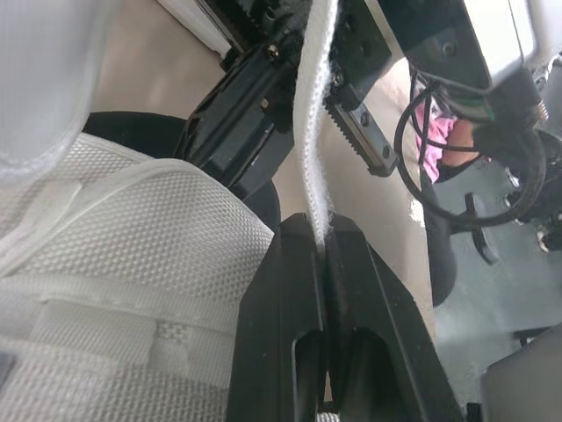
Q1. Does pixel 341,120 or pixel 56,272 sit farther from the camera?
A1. pixel 341,120

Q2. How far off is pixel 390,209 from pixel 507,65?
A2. approx. 20.6 cm

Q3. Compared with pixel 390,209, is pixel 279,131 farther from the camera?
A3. nope

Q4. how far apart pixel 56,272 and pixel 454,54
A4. approx. 10.6 cm

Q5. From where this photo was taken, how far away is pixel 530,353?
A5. approx. 25.6 cm

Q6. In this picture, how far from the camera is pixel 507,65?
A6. approx. 8.6 cm

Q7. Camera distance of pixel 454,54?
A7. approx. 9.0 cm

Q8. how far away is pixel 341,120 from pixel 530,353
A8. approx. 24.4 cm

